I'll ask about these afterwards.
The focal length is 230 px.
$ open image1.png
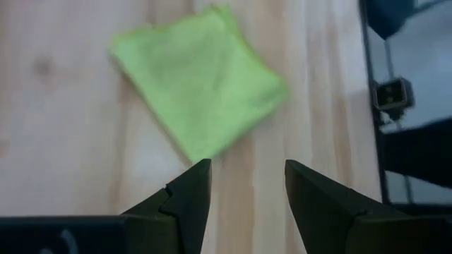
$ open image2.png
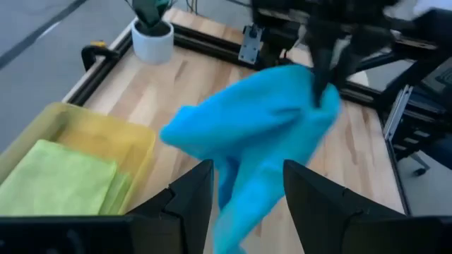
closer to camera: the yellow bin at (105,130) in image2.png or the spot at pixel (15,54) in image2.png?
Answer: the yellow bin at (105,130) in image2.png
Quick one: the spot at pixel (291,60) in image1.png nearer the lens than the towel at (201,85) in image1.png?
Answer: no
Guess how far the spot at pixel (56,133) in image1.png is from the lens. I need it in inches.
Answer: 7.4 inches
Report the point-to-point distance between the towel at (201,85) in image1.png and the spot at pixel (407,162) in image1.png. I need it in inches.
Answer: 14.7 inches
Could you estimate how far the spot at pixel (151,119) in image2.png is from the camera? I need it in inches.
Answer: 19.1 inches
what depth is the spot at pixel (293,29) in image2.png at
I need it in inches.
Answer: 21.5 inches
